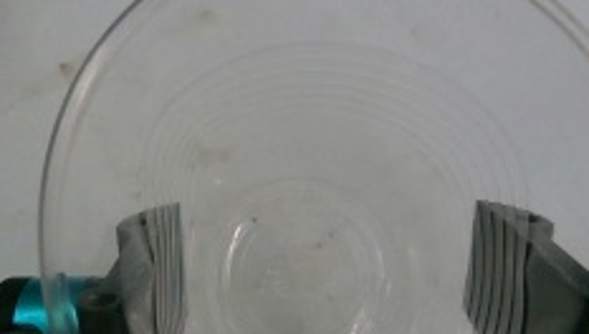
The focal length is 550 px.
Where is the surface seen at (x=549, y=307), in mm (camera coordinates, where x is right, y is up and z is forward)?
(33, -18, 70)

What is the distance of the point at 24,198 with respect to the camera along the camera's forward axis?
0.215m

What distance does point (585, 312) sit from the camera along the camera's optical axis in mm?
62

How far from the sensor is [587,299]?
0.203 feet

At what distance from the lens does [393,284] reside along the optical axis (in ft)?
0.317

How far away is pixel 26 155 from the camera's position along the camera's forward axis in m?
0.225

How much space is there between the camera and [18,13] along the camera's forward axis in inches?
10.26

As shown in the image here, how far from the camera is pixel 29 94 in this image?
23.9 cm

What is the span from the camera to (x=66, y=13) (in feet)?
0.861

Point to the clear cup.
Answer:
[352, 231]
